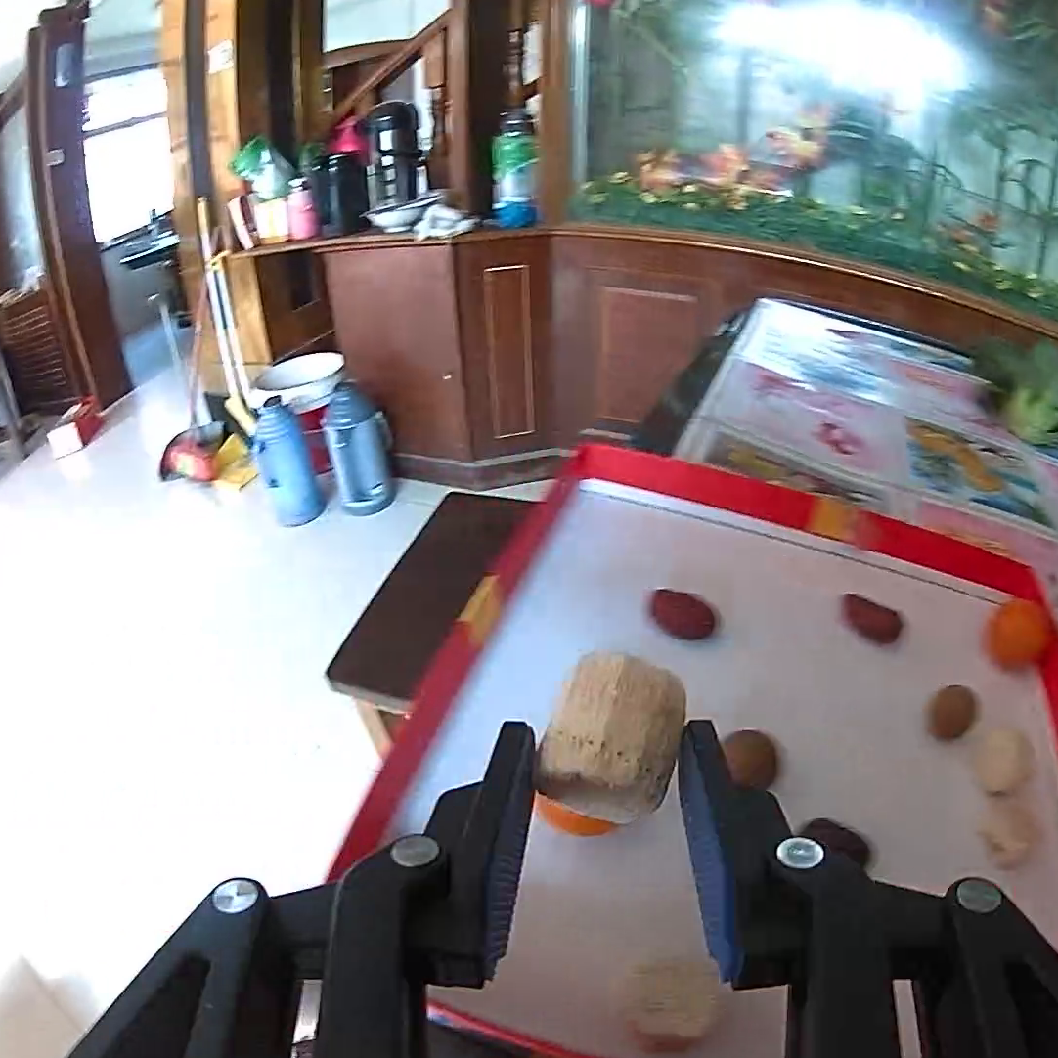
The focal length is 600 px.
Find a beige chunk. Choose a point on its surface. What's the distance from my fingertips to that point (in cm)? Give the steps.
Where the fingertips would meet: pixel (601, 746), depth ≈ 13.1 cm
Beige chunk: pixel (611, 741), depth ≈ 10.7 cm
Ahead = object depth − fingertip depth = 10.7 − 13.1 = -2.4 cm
Right of the fingertips ≈ 0.2 cm
Down from the fingertips ≈ -0.7 cm
Total distance = √(ahead² + right² + down²) = √((-2.4)² + 0.2² + (-0.7)²) = 2.5 cm
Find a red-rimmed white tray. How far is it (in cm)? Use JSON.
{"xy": [628, 525], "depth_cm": 30.3}
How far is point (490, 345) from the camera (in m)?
1.439
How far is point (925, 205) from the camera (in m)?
1.043
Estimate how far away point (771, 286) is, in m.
1.219
